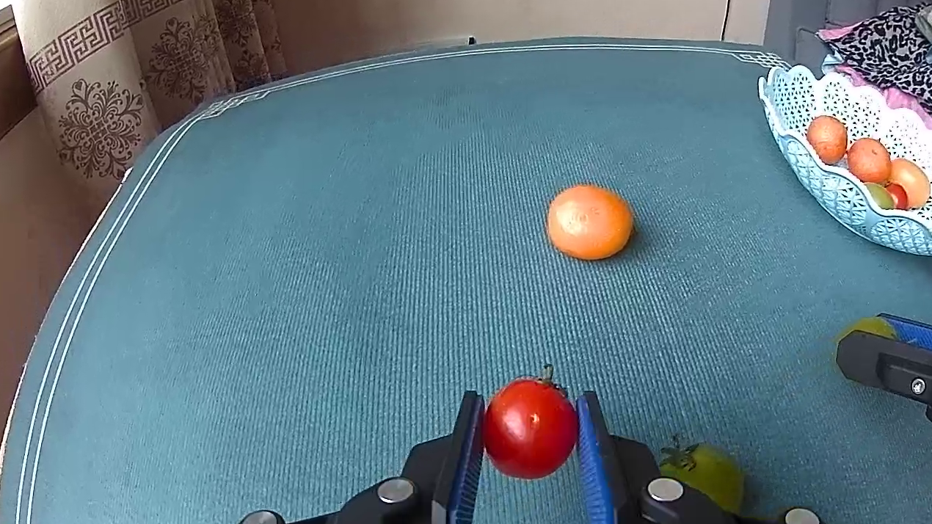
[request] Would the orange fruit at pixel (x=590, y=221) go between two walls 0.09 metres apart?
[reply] yes
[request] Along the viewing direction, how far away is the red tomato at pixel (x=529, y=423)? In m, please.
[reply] Maybe 0.108 metres.
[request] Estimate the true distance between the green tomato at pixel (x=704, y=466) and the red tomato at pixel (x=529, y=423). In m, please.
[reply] Estimated: 0.064 metres.
